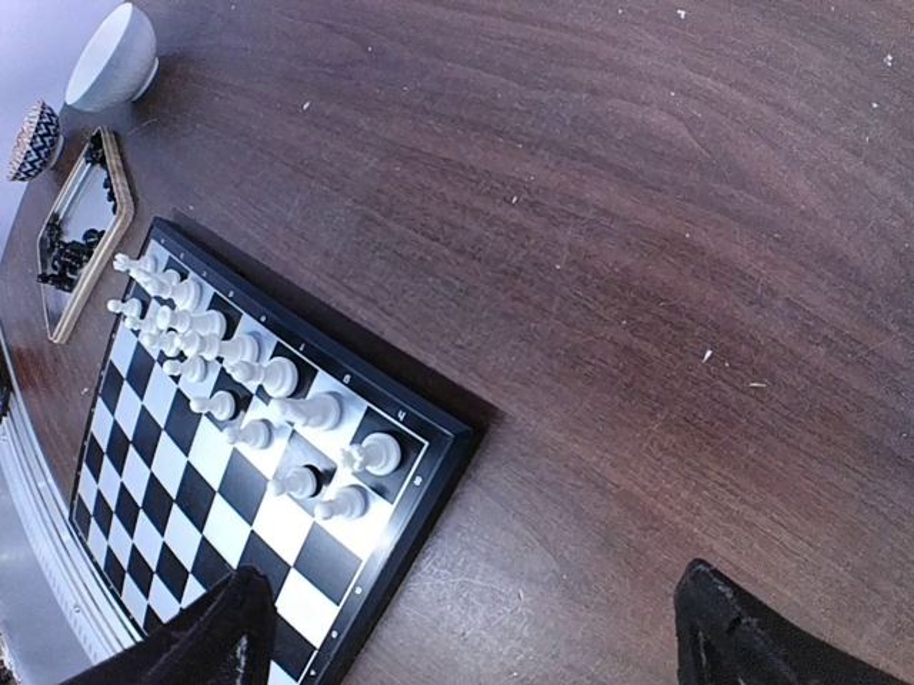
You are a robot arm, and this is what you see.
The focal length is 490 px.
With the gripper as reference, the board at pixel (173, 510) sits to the left.
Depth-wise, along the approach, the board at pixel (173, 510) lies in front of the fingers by 0.122 m.
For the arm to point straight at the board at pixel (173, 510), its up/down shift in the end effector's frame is 0.108 m down.
